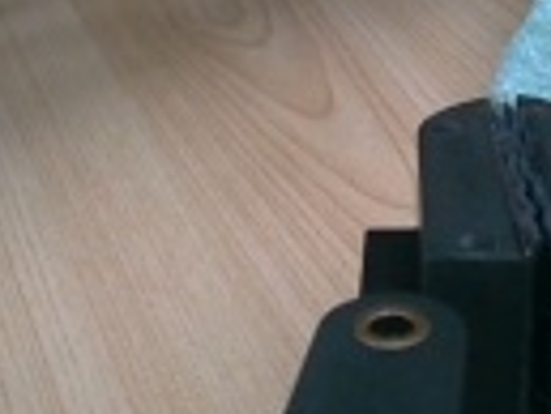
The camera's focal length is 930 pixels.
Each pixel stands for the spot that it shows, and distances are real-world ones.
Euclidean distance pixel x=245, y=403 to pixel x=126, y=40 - 0.128 meters.
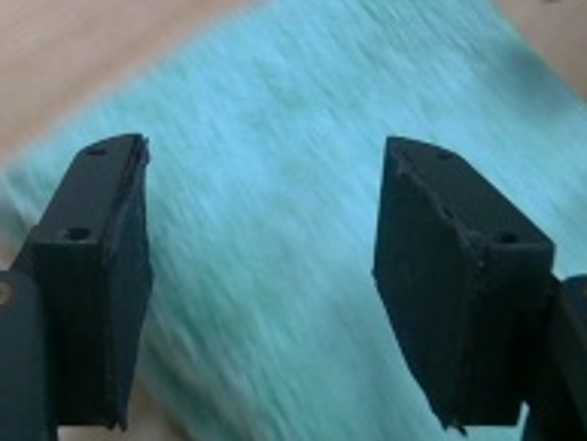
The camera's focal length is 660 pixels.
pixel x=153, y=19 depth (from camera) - 0.174 meters.
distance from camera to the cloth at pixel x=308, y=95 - 0.157 meters.
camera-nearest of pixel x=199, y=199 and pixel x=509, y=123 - Pixel x=199, y=199.
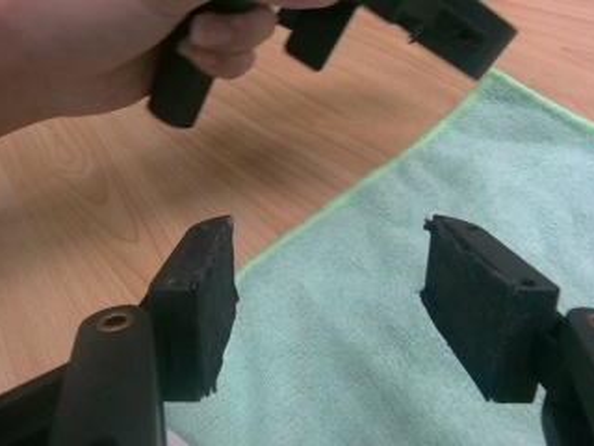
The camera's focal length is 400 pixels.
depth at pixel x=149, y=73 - 0.198 meters.
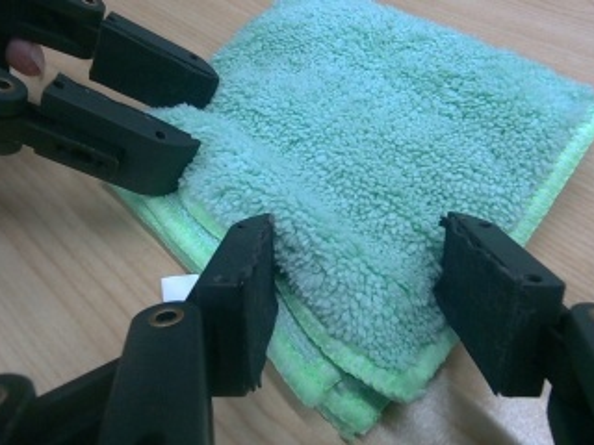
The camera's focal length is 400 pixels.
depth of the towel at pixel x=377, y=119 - 0.113 meters.
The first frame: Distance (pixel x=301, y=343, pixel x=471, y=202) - 0.102 meters.
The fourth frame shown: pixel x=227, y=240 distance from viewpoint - 0.084 meters.
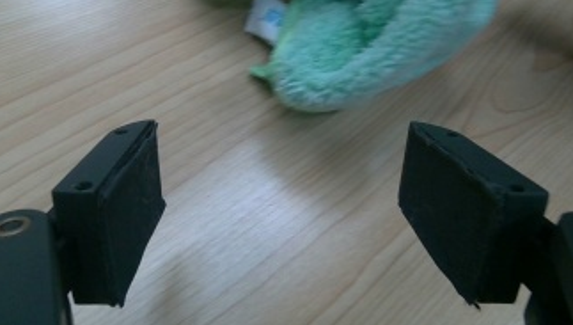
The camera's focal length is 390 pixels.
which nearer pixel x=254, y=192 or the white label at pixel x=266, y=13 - Pixel x=254, y=192.
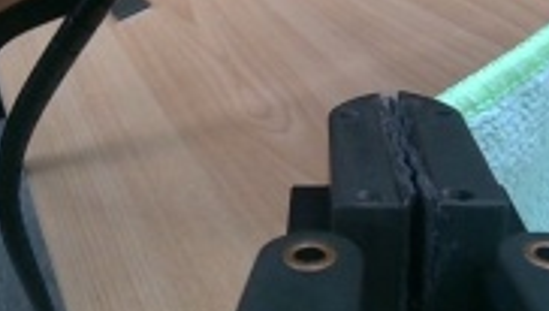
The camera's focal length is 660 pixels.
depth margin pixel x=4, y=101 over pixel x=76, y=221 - 0.081 meters.
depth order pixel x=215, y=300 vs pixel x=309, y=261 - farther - Pixel x=215, y=300.
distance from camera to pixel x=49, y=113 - 0.317 meters.
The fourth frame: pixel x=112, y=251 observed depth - 0.137 meters.
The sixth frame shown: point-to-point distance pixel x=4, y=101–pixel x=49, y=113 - 0.036 meters.
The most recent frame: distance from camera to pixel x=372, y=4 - 0.328 meters.
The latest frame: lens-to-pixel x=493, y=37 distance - 0.282 meters.
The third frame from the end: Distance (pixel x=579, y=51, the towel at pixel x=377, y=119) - 0.109 meters.
